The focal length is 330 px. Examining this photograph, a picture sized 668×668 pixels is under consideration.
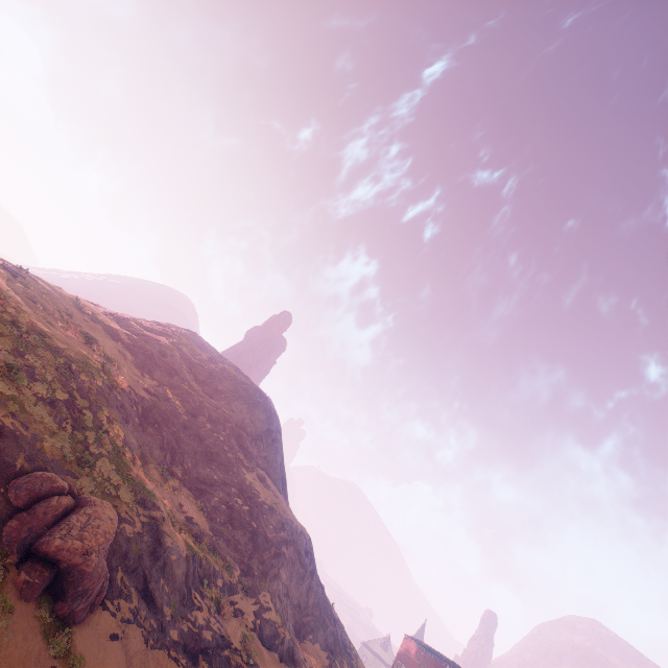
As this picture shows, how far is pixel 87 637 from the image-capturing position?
12.4 metres

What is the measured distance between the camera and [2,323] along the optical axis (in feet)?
60.3

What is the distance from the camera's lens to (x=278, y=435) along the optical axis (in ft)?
178

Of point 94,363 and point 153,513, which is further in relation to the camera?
point 94,363

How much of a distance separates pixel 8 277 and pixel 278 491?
37.1 m

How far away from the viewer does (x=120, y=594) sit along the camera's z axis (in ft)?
49.1

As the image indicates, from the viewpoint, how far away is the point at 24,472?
13711 mm

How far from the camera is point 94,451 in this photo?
19000mm

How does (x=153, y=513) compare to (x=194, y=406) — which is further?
(x=194, y=406)

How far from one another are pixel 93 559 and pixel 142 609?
506 cm

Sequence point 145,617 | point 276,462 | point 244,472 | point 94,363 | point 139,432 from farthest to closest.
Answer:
point 276,462 > point 244,472 > point 139,432 > point 94,363 > point 145,617

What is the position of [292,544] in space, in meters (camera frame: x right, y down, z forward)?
(-4.41, 22.47, 35.69)

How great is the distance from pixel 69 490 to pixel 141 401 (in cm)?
1616

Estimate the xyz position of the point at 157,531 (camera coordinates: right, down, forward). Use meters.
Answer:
(-10.16, 11.36, 19.19)

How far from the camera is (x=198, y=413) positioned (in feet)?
126

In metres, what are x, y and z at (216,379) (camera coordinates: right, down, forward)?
(-17.33, 6.70, 49.28)

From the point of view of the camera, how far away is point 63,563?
1218cm

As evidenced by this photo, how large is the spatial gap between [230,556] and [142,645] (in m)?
12.8

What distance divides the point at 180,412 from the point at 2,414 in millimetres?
21399

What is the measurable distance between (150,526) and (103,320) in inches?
1007

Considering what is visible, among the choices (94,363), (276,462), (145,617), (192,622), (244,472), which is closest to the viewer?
(145,617)

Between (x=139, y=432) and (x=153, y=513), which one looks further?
(x=139, y=432)

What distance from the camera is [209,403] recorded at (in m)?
42.2
